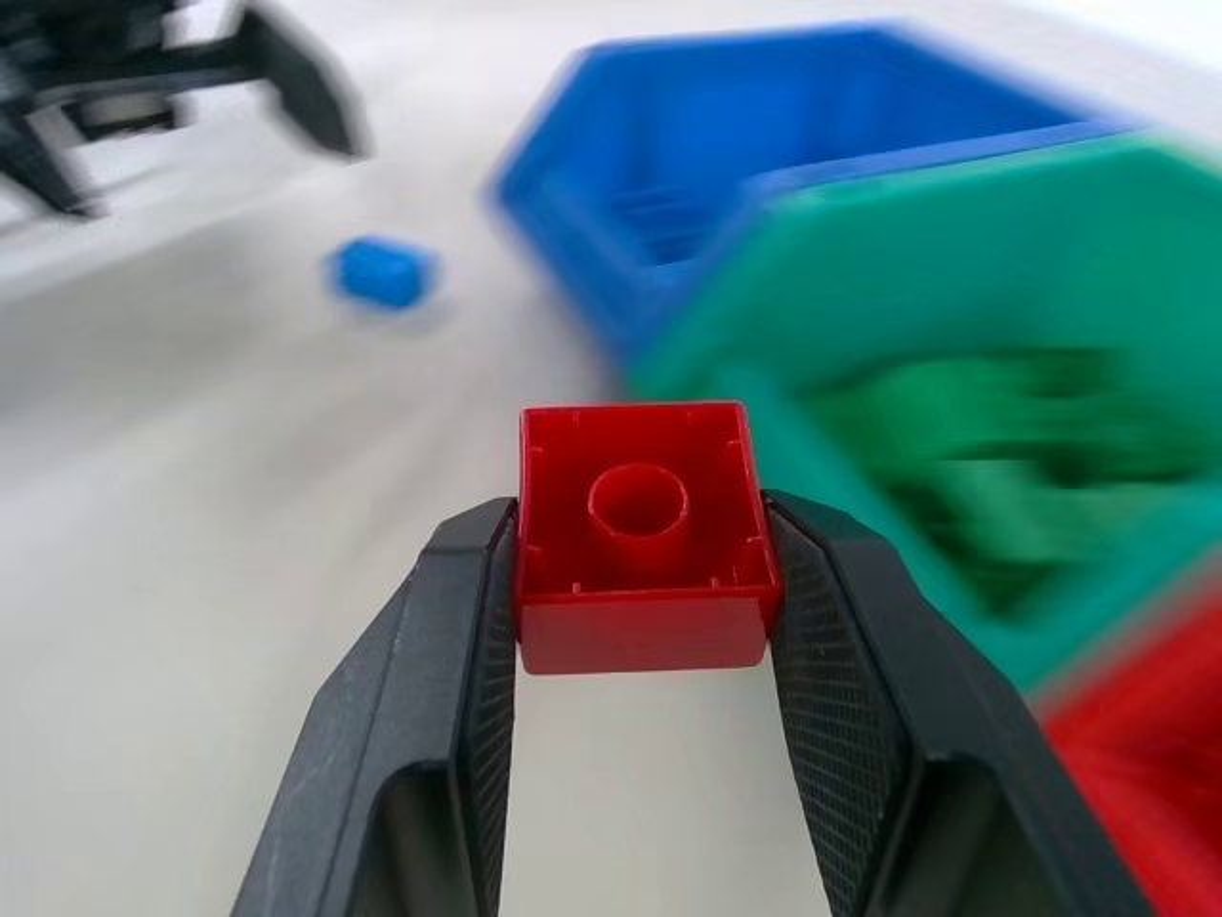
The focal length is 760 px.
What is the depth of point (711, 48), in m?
0.28
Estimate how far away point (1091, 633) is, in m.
0.13
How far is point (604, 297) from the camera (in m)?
0.22
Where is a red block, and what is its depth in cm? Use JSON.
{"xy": [648, 537], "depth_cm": 8.7}
